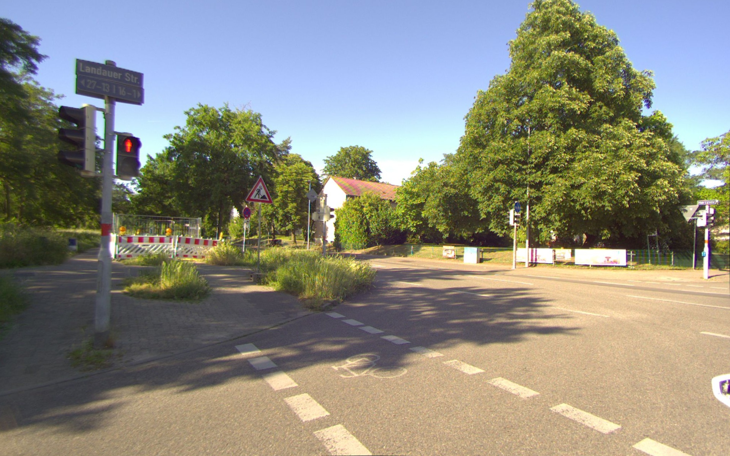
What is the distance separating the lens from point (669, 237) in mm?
26205

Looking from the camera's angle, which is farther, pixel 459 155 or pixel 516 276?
pixel 459 155

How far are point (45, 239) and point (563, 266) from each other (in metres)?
22.5

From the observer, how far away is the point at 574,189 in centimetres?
1953

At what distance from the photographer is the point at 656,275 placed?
56.3 feet

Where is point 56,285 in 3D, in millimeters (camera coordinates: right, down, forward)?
(-6435, 1089, 7744)

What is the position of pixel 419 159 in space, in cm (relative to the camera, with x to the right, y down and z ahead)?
(494, -662, 3610)

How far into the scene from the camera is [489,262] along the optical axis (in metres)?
22.9

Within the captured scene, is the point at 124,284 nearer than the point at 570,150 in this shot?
Yes

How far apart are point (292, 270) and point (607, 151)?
18.2 m

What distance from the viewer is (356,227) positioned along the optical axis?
134ft

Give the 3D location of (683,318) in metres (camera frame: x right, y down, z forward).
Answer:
(6.14, 1.63, 7.28)

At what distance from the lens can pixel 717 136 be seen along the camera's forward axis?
33435mm

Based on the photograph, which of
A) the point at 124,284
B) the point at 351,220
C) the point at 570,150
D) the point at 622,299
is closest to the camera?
the point at 124,284

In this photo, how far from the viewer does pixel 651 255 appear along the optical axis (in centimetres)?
2287

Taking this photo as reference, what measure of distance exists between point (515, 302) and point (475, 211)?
62.4 feet

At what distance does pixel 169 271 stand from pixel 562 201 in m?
18.9

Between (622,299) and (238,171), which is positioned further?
(238,171)

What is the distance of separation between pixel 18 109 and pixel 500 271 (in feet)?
102

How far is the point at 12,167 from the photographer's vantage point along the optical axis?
2459 cm

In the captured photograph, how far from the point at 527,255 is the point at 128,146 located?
2236cm

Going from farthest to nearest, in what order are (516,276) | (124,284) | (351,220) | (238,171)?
1. (351,220)
2. (238,171)
3. (516,276)
4. (124,284)

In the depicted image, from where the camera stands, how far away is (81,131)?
4752mm
